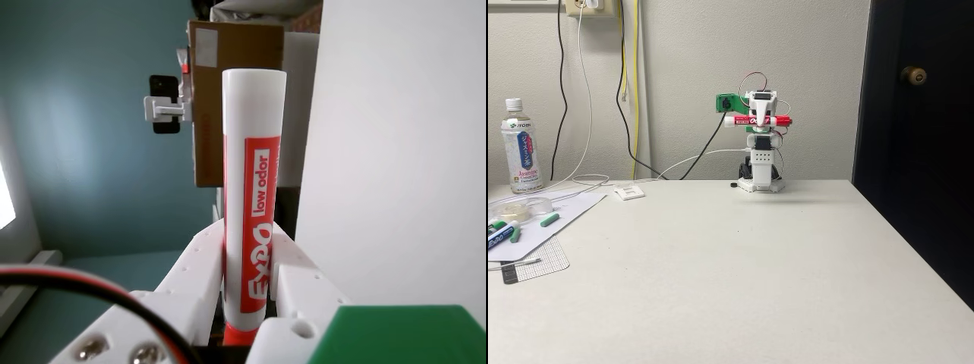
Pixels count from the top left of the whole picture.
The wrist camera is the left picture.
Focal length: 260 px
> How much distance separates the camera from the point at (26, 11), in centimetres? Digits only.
254.5
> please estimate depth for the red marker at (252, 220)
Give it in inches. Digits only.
4.0
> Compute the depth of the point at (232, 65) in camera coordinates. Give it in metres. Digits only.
0.741
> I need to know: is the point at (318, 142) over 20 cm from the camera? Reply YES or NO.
YES.
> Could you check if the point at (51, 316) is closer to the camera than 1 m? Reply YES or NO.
NO.
